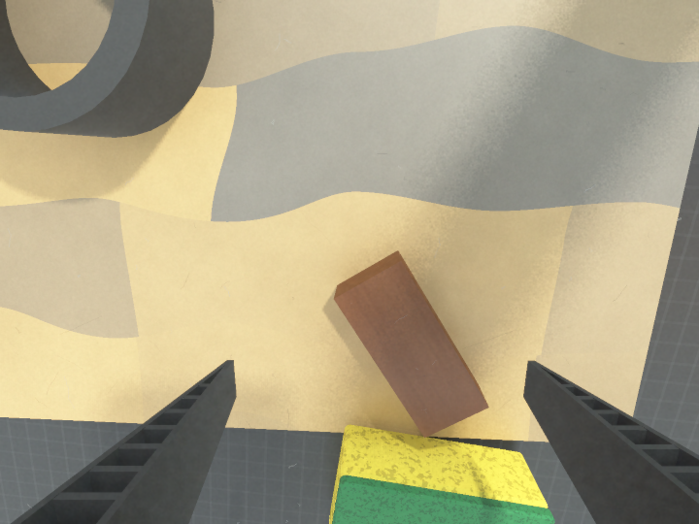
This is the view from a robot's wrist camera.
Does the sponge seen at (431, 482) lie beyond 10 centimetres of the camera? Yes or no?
Yes.
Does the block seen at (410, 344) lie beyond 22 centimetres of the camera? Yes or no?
No.
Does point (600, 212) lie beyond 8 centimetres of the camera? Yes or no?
Yes.
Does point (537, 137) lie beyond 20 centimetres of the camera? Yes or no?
No.
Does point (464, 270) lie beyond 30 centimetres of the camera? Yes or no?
No.
